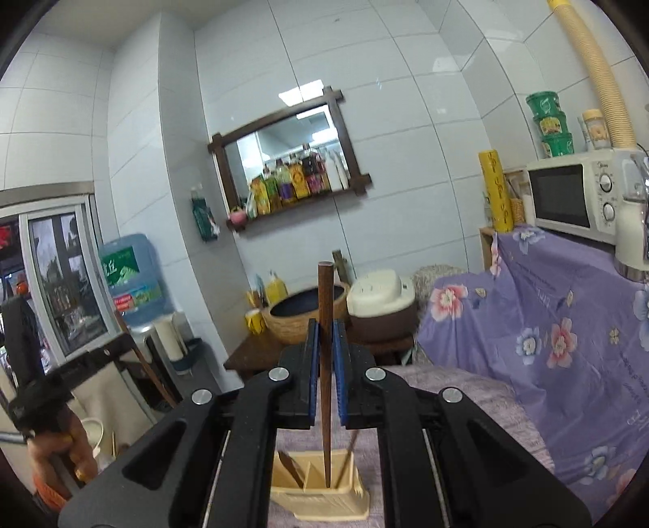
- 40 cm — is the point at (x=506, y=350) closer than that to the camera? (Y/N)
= N.
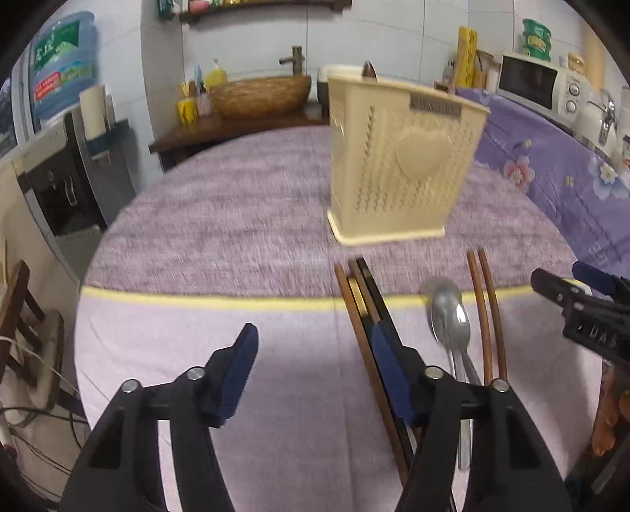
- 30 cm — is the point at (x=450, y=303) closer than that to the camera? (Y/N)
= Y.
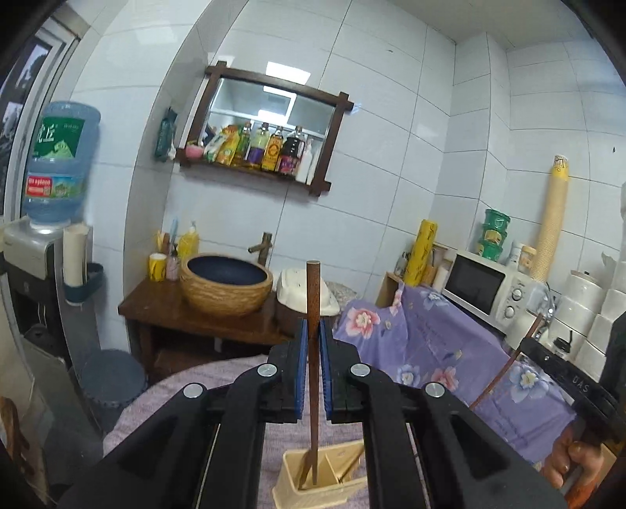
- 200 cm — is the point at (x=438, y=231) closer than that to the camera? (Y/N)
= Y.
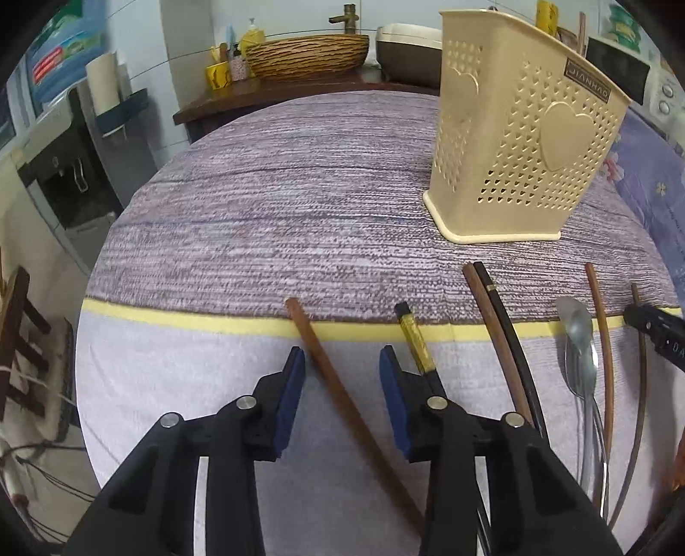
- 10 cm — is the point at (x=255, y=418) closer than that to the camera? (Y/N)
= Y.
